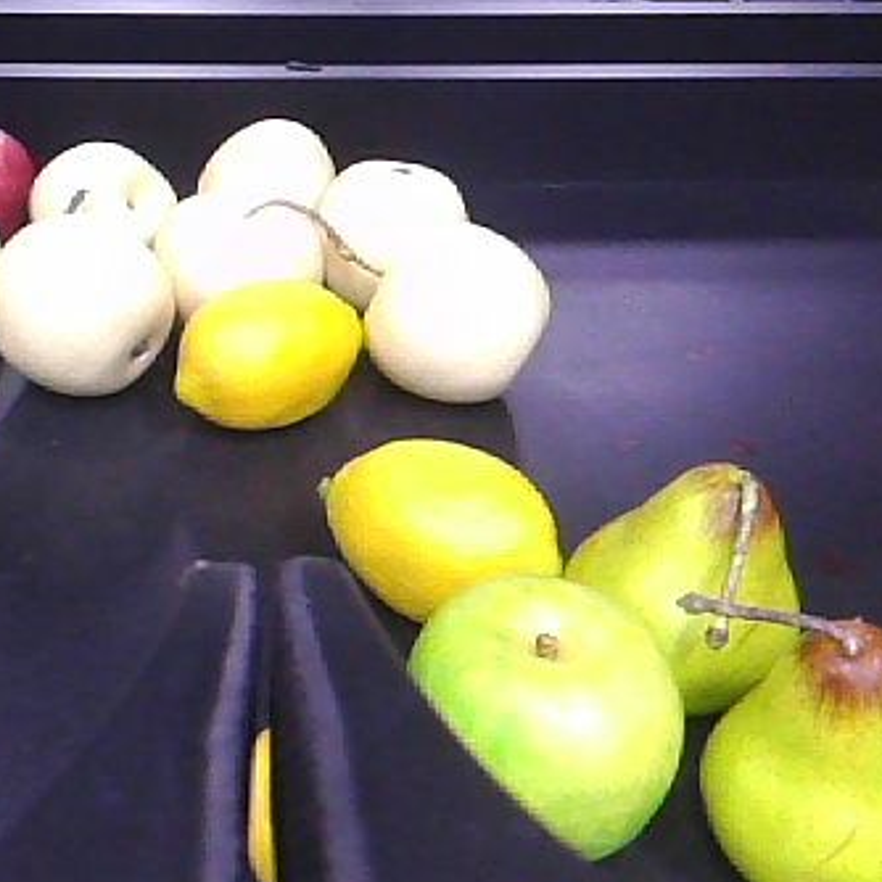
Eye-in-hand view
Along the tool's pointing axis, how far past the tip is the green apple at <537, 666>?
A: 8.3 inches
B: 3.4 inches
C: 2.2 inches
D: 5.3 inches
A
By how much, and which way, is the lemon at <431, 518> off to the side of the gripper?
A: right: 2.5 inches
B: left: 2.5 inches
A
Tell me the distance from the camera to the lemon at <431, 518>.
A: 17.8 inches
B: 60.7 inches
C: 32.9 inches
A
State whether the green apple at <537, 666> appears left or right of the gripper.
A: left
B: right
B
